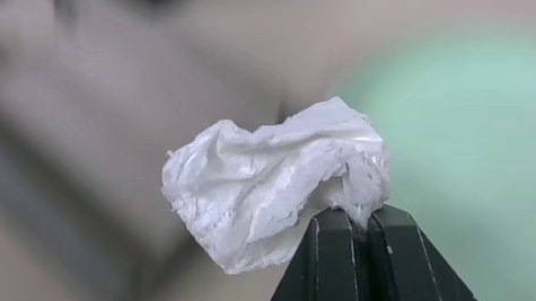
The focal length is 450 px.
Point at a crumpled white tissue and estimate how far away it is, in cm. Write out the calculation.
Pixel: (273, 179)
Endpoints: (184, 223), (377, 133)
Size in pixels = sqrt((377 - 184)^2 + (223 - 133)^2) = 213 px
Real size ≈ 5.1 cm
Distance from the camera = focal length * real size / size in pixels = 450 * 5.1 / 213 = 10.8 cm
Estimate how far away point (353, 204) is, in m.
0.096
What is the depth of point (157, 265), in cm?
18.0
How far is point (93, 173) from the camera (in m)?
0.194
